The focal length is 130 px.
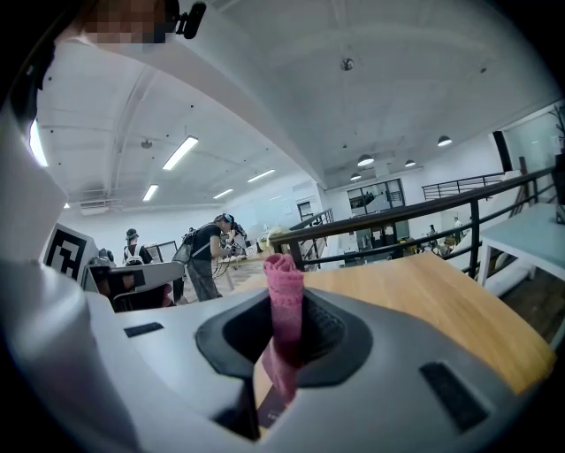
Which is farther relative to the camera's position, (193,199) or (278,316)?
(193,199)

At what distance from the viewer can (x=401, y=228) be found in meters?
5.30

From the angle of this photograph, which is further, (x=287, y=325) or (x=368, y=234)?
(x=368, y=234)

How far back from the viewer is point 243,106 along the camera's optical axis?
0.90 metres

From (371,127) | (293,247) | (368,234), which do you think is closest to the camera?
(293,247)

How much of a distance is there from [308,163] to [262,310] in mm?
3067

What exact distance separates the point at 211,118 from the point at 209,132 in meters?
0.50

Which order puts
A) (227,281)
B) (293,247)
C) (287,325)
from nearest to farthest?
1. (287,325)
2. (293,247)
3. (227,281)

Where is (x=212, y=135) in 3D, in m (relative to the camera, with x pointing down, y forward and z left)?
(-2.358, 2.842, 1.853)

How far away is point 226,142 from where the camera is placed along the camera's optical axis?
330.1 centimetres

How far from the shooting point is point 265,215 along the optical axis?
232.55 inches

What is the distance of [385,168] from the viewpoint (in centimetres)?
485.0

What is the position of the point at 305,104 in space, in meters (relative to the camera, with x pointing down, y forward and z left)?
(-2.663, 2.249, -0.486)

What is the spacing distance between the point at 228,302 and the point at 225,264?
1.79 meters

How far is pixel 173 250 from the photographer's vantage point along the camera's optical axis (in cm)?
217.5

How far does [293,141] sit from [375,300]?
207.2 centimetres

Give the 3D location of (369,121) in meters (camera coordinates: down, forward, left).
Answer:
(-3.036, 2.782, -2.504)

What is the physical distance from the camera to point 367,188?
5.55 metres

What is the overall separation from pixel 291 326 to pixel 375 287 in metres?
0.55

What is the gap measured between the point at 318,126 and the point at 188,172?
458.6 cm

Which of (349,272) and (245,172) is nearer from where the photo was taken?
(349,272)

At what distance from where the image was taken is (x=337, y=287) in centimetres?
55.8

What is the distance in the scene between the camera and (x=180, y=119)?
1.93 metres
